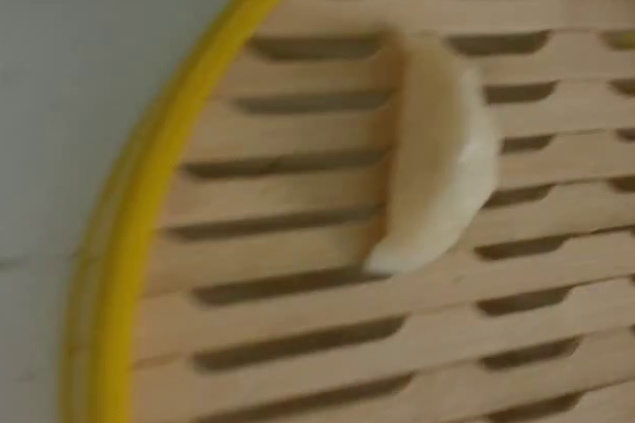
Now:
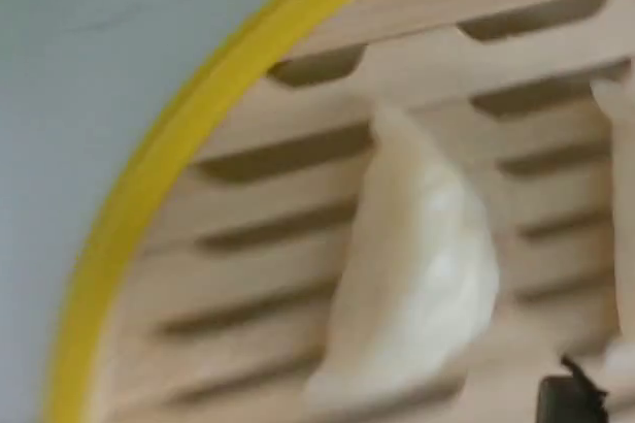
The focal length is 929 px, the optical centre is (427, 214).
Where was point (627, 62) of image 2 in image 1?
[548, 34]
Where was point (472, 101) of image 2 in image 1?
[448, 39]
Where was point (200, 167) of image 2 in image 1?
[243, 38]
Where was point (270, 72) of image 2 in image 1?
out of view
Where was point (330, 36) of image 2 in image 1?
out of view
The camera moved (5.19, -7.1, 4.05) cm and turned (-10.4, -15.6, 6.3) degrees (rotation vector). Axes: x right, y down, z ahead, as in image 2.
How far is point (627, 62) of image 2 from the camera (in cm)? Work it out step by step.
Match in image 1: (548, 34)
Lens distortion: small
Corrected for the turn = (548, 34) rotated by (10.4, 15.6, -6.3) degrees = (803, -201)
Parallax in y = -201 - 62 = -263 px
Pixels from centre = -201 - 214 = -415 px
Depth = (focal length * move down - pixels from centre * move ahead) / parallax = (929 * (-7.1) - (-415) * 4.05) / (-263) = (-6595.9 - (-1680.75)) / (-263) = -4915.15 / (-263) = 18.7 cm
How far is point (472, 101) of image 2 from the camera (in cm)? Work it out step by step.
Match in image 1: (448, 39)
Lens distortion: small
Corrected for the turn = (448, 39) rotated by (10.4, 15.6, -6.3) degrees = (686, -173)
Parallax in y = -173 - 101 = -274 px
Pixels from centre = -173 - 214 = -387 px
Depth = (focal length * move down - pixels from centre * move ahead) / parallax = (929 * (-7.1) - (-387) * 4.05) / (-274) = (-6595.9 - (-1567.35)) / (-274) = -5028.55 / (-274) = 18.4 cm
